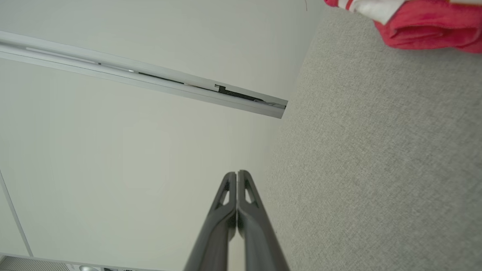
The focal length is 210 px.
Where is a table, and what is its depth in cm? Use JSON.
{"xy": [386, 180], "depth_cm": 14.9}
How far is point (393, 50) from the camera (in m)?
0.168
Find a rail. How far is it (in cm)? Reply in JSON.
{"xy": [134, 74], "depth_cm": 62.8}
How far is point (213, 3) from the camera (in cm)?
55.9
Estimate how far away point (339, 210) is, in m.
0.186
